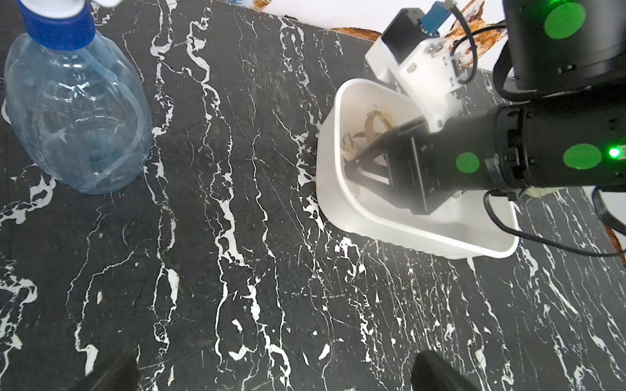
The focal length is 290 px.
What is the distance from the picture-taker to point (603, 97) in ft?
0.571

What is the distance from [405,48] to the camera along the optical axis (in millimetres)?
233

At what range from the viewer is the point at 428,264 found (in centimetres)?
37.0

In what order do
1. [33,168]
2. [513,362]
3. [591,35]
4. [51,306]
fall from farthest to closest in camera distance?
[513,362], [33,168], [51,306], [591,35]

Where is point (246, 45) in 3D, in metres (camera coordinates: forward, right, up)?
(0.365, -0.087, 0.178)

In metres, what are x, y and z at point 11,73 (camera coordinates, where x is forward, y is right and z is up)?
(0.142, -0.168, 0.064)

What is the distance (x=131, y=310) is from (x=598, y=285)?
0.665m

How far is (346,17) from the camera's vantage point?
0.479 metres

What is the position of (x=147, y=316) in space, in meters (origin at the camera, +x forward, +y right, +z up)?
(0.212, -0.130, -0.088)

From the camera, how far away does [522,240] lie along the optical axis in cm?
47.5

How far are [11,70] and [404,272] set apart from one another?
0.369 m

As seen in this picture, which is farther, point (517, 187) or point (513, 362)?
point (513, 362)

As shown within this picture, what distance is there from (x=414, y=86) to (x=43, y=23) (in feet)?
0.766

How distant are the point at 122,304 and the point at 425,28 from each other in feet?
0.995

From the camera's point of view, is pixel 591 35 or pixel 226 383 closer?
pixel 591 35

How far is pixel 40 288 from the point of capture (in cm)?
18.6

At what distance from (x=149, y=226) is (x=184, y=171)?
2.33 inches

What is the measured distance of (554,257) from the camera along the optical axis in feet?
1.628

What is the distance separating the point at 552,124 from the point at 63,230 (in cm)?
33.8

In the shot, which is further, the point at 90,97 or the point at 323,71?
the point at 323,71

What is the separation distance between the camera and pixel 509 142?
0.204 metres

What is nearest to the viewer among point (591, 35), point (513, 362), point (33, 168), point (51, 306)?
point (591, 35)

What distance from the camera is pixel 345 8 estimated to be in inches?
18.40
